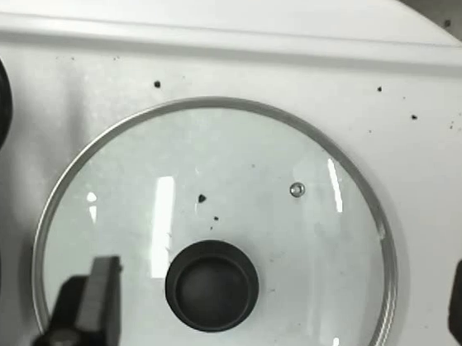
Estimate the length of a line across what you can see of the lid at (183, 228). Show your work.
True size ≈ 24.3 cm
Endpoints: (62, 178), (391, 316)
Size in pixels = √((391 - 62)² + (316 - 178)²) = 357 px
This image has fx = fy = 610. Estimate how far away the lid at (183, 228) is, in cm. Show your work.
Depth = focal length × true size / size in pixels = 610 × 24.3 / 357 = 41.5 cm
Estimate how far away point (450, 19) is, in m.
1.094
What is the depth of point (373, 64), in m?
0.380
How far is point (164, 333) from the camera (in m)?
0.430
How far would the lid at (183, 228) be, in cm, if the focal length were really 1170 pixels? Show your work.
Depth = focal length × true size / size in pixels = 1170 × 24.3 / 357 = 79.6 cm
